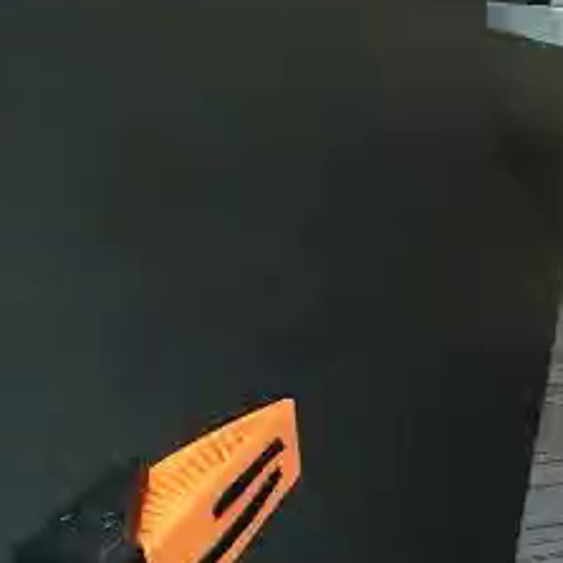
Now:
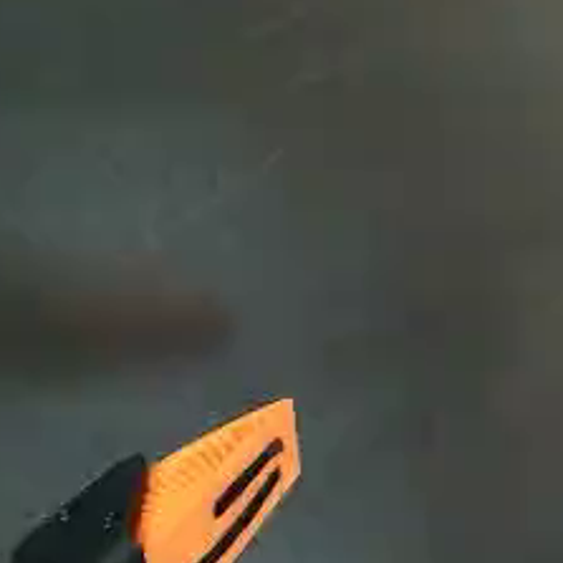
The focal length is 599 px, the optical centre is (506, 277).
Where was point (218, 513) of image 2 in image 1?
on the gripper
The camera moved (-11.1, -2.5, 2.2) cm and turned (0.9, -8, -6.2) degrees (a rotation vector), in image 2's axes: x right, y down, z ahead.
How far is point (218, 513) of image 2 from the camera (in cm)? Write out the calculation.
Match in image 1: it moves with the camera, so can't triangulate
Estimated depth ~ 14.5 cm
